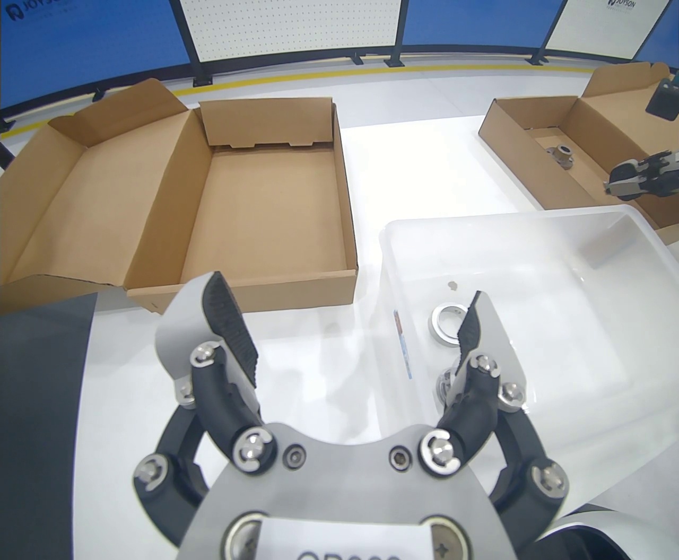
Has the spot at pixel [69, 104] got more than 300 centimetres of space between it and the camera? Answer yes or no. no
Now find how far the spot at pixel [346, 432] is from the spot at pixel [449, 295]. approx. 18.6 centimetres
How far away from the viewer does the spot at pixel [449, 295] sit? approx. 29.5 centimetres
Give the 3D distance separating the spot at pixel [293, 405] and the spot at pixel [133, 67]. approx. 187.6 centimetres
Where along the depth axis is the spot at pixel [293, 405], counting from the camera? approx. 23.8 centimetres
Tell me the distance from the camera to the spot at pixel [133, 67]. approx. 121.8 centimetres
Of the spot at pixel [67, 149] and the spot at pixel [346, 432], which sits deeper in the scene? the spot at pixel [67, 149]
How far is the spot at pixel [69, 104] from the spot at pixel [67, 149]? approx. 150.2 centimetres
